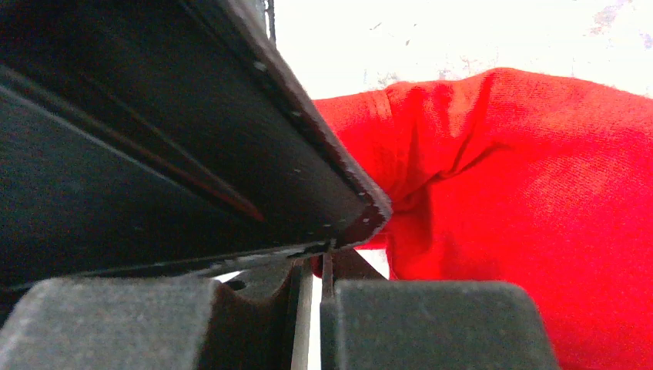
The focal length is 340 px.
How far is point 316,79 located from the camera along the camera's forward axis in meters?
0.206

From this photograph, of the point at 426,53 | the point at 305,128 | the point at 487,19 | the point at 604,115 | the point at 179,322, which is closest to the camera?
the point at 179,322

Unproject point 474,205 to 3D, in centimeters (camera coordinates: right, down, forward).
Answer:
(5.1, 0.8, 11.9)

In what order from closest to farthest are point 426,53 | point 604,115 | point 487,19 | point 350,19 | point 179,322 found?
point 179,322 → point 604,115 → point 487,19 → point 426,53 → point 350,19

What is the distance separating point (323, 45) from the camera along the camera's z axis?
19.4cm

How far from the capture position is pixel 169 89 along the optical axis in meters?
0.049

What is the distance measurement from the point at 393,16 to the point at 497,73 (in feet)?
0.201

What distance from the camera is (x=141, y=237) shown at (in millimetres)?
63

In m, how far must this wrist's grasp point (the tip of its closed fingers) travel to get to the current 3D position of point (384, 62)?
0.081

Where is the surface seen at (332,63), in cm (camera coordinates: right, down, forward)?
(0.0, -6.8, 19.0)

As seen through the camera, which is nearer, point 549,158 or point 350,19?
point 549,158

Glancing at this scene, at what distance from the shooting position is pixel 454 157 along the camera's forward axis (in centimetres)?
11.7

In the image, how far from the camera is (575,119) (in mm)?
90

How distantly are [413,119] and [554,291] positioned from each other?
68mm

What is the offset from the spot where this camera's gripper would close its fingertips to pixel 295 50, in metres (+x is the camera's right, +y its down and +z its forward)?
(-0.019, -0.108, 0.074)

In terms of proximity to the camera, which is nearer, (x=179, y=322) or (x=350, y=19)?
(x=179, y=322)

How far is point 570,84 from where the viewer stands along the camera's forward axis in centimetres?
9.2

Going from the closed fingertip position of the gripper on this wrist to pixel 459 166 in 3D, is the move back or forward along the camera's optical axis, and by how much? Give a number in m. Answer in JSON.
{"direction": "back", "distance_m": 0.029}

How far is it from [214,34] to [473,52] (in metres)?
0.101

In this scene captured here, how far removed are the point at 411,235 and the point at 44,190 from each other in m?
0.121

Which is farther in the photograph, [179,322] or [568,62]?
[568,62]

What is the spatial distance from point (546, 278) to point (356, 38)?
0.134 m

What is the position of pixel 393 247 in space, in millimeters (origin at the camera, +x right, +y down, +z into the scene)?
(27, 28, 146)

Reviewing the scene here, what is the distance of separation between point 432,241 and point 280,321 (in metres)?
0.101

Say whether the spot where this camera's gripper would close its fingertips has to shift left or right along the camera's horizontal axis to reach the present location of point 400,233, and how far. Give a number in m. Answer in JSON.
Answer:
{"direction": "right", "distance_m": 0.035}

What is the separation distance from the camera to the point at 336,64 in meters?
0.186

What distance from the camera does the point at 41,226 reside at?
2.15 inches
